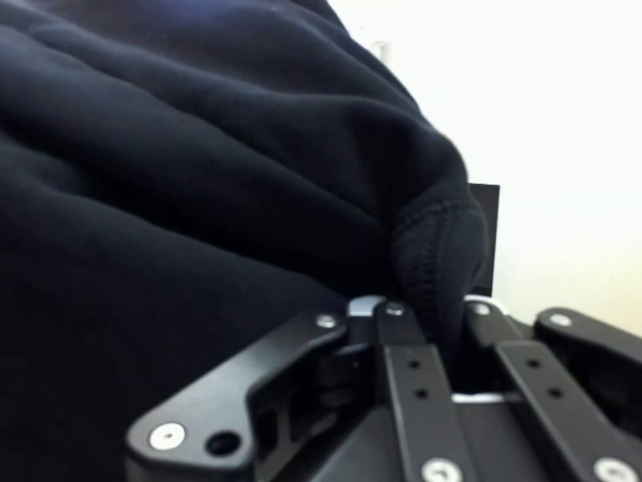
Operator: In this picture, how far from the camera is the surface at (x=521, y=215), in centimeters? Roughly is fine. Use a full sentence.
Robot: The surface at (x=521, y=215) has a depth from the camera of 178 cm.
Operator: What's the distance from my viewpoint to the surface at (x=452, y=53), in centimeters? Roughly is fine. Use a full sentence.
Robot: From where the picture was taken, the surface at (x=452, y=53) is about 191 cm away.
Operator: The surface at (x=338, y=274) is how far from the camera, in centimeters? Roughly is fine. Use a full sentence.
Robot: From the lens, the surface at (x=338, y=274) is about 15 cm away.
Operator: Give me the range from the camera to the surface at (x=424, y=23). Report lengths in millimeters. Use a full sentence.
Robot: From the lens, the surface at (x=424, y=23) is about 1961 mm away.
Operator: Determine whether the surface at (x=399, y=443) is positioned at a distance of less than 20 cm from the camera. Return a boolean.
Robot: True
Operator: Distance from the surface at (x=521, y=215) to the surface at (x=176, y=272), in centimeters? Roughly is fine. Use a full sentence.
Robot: The real-world distance between the surface at (x=176, y=272) and the surface at (x=521, y=215) is approximately 183 cm.
